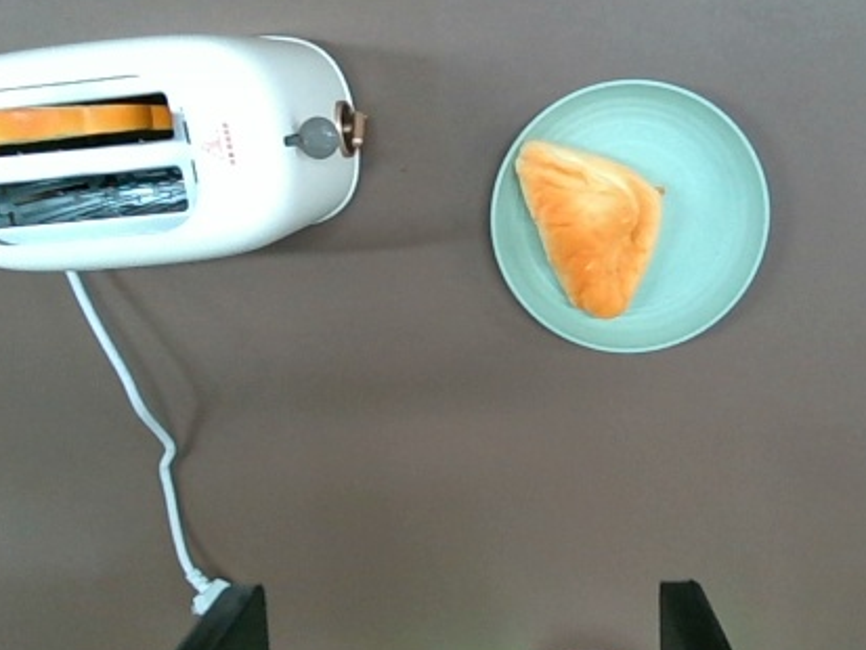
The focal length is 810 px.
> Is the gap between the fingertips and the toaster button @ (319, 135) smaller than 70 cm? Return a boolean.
True
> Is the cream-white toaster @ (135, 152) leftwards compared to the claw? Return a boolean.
True
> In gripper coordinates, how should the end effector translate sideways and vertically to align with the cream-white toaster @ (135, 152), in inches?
Move the gripper 8.4 in left and 4.1 in up.
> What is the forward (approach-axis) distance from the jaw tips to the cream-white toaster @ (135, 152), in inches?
Around 12.7 in to go.
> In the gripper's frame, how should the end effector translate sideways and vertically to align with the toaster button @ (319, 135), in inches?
In the gripper frame, pointing the fingers straight at the toaster button @ (319, 135) calls for a shift of 4.3 in left and 4.5 in up.
